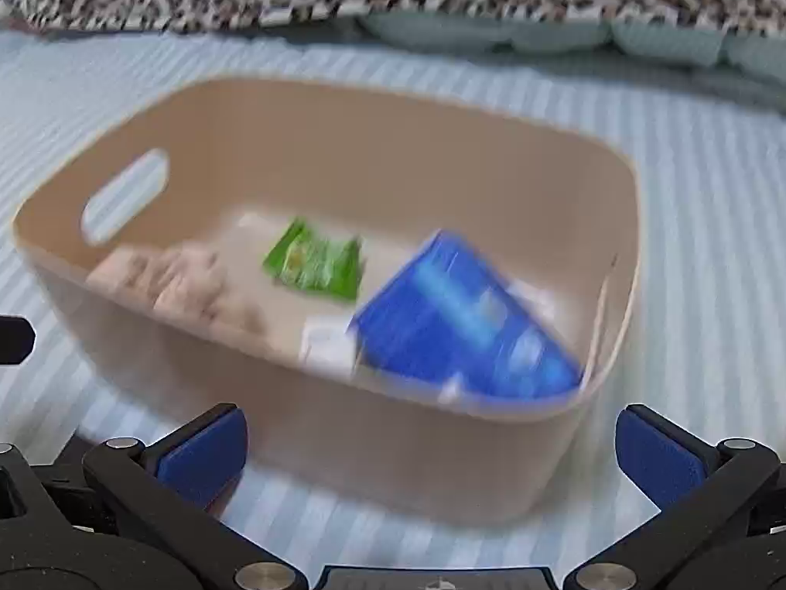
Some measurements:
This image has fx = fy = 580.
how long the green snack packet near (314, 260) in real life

Probably 64 millimetres.

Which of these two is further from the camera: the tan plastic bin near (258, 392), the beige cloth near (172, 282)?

The beige cloth, by depth.

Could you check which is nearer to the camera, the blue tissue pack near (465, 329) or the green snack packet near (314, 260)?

The blue tissue pack is nearer the lens.

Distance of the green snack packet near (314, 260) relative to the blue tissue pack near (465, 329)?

approx 156 millimetres

